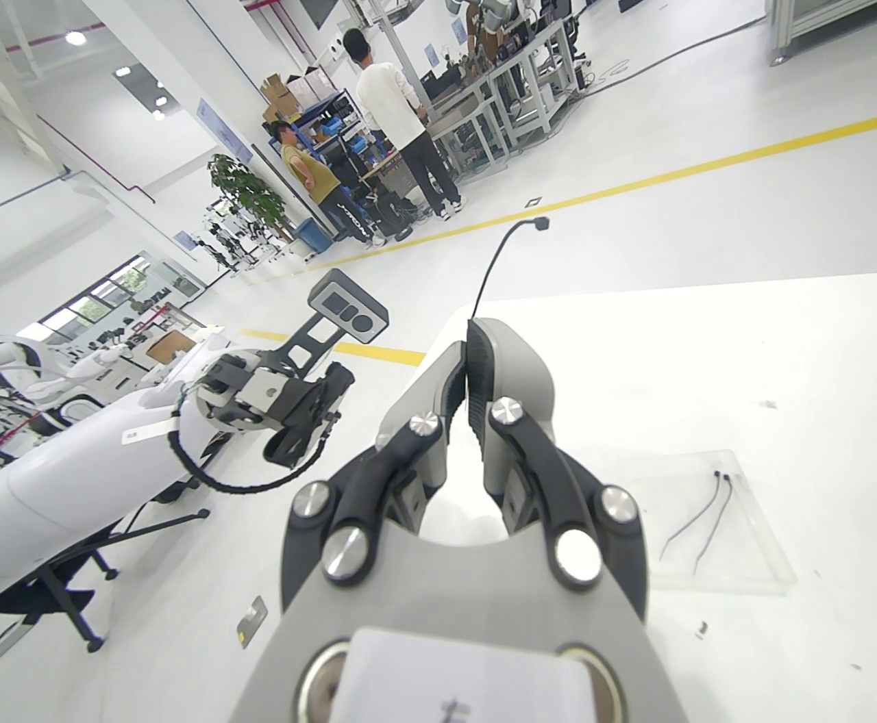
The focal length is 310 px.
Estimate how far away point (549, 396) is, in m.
0.099
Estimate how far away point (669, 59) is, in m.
3.034
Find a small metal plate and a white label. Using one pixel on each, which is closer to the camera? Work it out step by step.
Small metal plate: at (257, 613), depth ~ 128.9 cm
White label: at (397, 676), depth ~ 4.4 cm
Compare the depths: 4.4 < 128.9
Answer: white label
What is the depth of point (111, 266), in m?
5.267
